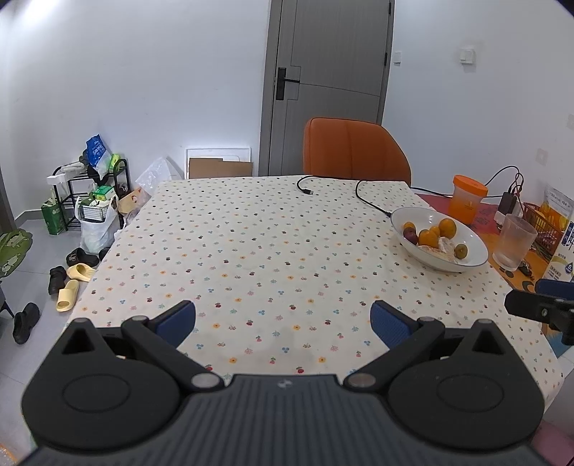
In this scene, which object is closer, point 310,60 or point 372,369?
point 372,369

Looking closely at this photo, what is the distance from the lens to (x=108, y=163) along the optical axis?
5.043ft

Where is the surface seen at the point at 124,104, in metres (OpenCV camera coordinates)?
(-1.138, -0.960, 1.471)

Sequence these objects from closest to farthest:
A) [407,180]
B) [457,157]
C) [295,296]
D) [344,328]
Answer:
[344,328]
[295,296]
[407,180]
[457,157]

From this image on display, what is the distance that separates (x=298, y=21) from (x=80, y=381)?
1.993 m

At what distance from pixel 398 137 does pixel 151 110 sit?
1.720m

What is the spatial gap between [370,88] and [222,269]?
187.1cm

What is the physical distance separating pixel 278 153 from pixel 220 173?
44.0 cm

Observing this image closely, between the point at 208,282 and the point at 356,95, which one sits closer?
the point at 208,282

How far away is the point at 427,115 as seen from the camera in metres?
1.271

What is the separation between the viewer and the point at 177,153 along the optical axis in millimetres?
1750

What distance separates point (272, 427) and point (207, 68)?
75.54 inches

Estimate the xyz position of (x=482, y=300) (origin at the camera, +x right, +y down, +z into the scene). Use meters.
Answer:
(0.320, 0.099, 0.336)

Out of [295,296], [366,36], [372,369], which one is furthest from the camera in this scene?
[366,36]

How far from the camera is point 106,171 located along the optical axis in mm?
1527

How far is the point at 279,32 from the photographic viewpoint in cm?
138.3

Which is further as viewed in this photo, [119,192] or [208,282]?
[119,192]

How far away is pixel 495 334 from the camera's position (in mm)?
68

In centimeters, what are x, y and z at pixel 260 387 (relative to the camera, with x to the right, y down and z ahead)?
(-0.6, 3.5, 5.7)

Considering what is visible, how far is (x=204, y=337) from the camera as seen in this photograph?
26.6cm

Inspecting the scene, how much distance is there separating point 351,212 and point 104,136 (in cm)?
192.8

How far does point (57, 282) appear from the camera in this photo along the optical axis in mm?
1168

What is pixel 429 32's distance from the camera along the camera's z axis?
1040mm
